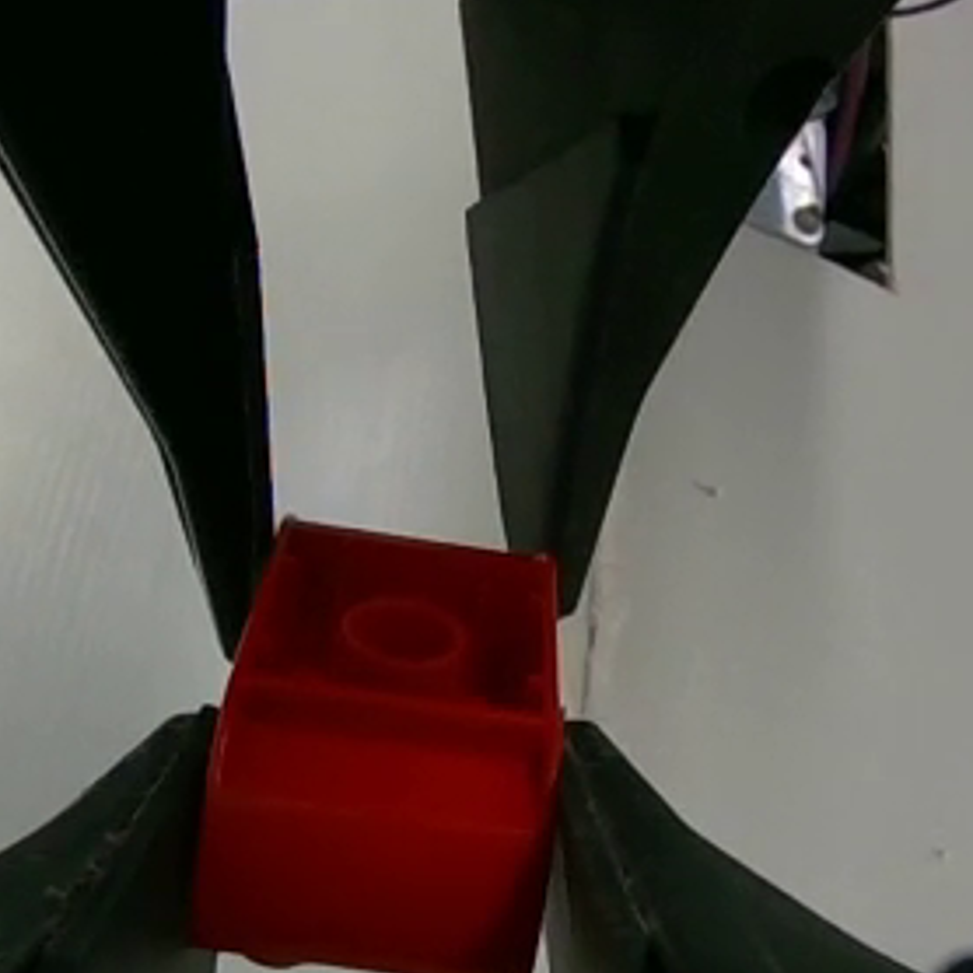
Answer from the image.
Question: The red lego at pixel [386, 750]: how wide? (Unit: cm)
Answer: 3.1 centimeters

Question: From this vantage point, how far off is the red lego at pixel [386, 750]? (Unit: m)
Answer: 0.128 meters

